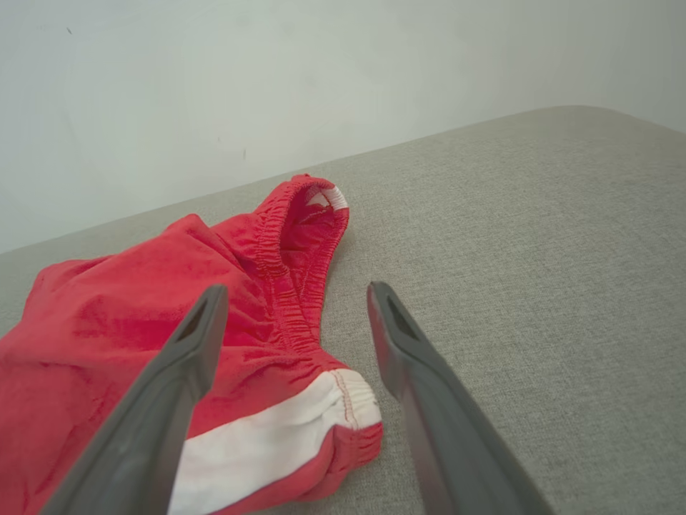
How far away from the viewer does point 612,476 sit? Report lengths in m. It's roughly 0.129 meters from the lens.
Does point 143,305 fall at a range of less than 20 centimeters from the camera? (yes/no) Yes
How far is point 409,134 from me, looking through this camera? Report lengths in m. Its depth is about 0.617 meters.
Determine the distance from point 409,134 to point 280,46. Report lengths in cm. Around 24.6 centimeters, point to point.
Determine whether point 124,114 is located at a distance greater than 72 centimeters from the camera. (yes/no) No
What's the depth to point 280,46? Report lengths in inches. Close to 21.4 inches.
